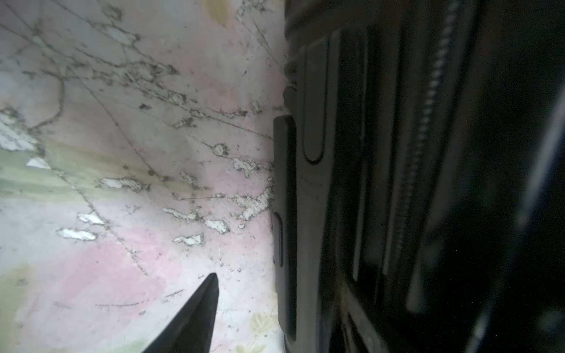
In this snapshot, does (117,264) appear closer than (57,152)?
No

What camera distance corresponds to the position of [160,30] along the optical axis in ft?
0.329

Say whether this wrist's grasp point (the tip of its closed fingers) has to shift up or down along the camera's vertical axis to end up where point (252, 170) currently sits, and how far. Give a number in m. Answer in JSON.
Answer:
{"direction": "up", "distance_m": 0.052}

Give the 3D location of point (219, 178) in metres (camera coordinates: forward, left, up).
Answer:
(0.134, 0.041, -0.004)

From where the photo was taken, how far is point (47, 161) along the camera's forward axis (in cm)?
9.0

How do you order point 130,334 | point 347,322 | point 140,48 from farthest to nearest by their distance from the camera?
point 130,334
point 140,48
point 347,322

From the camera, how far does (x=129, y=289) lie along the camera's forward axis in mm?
121

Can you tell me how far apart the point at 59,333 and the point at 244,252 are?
4.26 inches

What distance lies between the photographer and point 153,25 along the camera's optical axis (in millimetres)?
98

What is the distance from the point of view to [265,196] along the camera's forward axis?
158 millimetres

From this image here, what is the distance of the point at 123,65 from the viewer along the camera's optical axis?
96mm

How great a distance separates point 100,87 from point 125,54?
0.061ft

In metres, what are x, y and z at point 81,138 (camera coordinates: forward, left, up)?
(0.094, 0.095, 0.015)

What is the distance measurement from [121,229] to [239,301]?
107 millimetres

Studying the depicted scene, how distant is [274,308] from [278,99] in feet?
0.594

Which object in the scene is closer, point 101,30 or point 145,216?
point 101,30

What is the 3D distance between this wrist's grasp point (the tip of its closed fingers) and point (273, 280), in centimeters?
9.9

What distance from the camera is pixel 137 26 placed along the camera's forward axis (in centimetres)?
9.5

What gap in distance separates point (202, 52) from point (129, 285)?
137mm

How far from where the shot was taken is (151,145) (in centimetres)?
11.0

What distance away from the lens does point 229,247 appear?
151 millimetres

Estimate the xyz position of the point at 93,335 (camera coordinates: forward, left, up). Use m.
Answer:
(0.116, 0.110, -0.090)

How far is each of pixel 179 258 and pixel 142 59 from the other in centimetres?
11.2

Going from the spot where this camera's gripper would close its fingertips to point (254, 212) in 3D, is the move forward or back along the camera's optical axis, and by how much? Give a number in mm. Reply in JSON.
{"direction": "forward", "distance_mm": 61}

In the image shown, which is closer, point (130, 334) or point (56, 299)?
point (56, 299)

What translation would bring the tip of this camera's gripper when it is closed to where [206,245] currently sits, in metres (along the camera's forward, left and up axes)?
(0.045, 0.053, 0.002)

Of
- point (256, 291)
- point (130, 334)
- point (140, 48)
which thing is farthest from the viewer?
point (256, 291)
